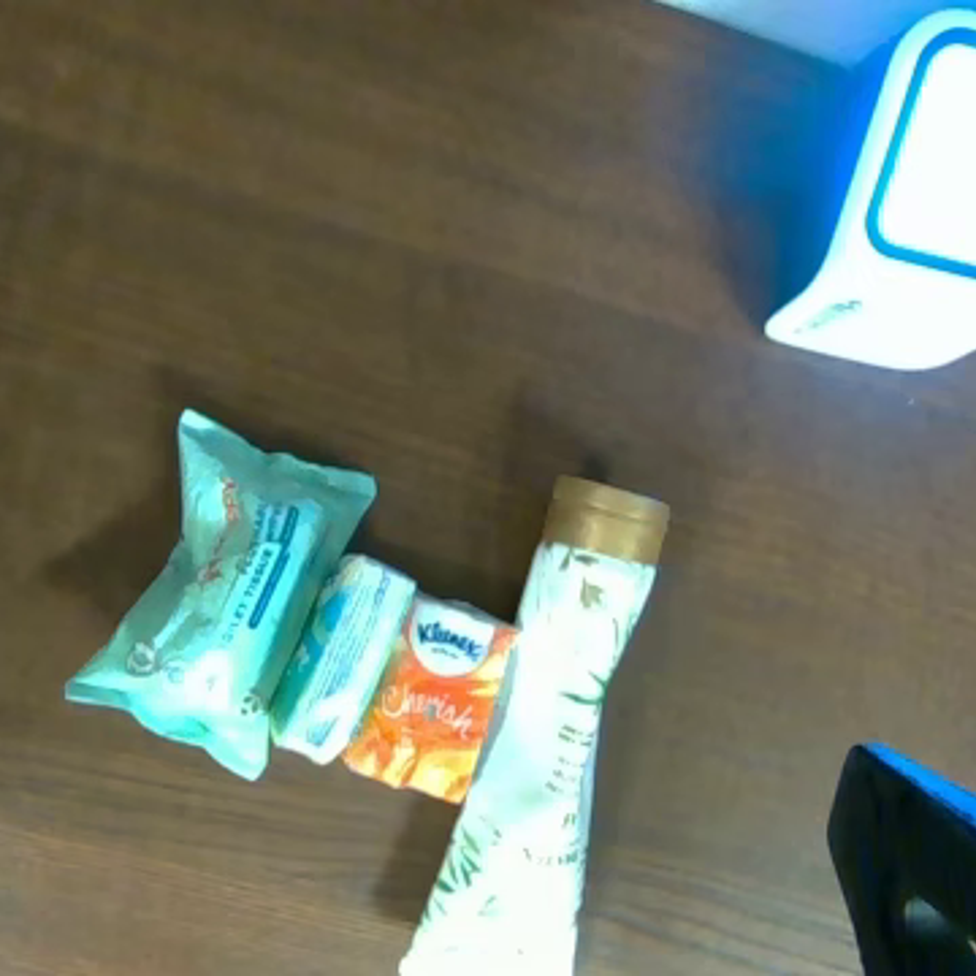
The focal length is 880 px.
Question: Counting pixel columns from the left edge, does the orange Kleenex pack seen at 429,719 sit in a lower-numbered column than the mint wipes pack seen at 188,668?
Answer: no

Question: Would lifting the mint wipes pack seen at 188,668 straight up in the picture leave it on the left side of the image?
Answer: yes

